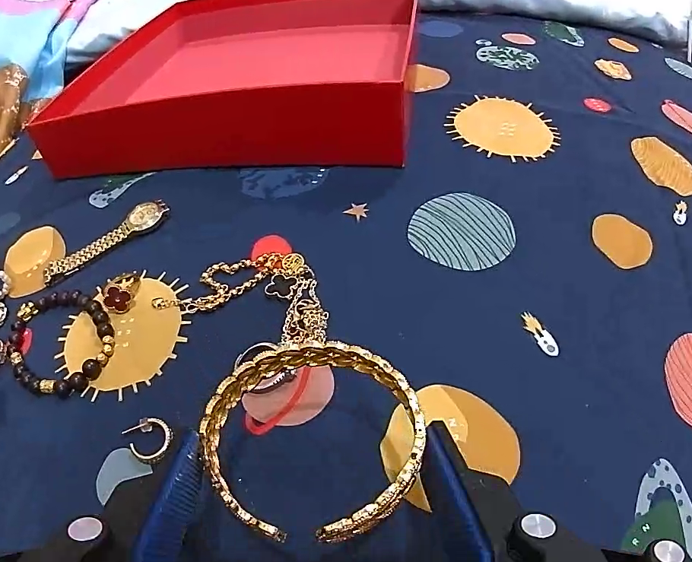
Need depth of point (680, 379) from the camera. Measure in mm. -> 152
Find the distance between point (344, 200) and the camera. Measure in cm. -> 23.0
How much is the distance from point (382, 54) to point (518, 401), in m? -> 0.291
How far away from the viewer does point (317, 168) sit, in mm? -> 249
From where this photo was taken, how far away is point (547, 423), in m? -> 0.149
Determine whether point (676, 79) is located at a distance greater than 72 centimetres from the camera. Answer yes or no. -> No
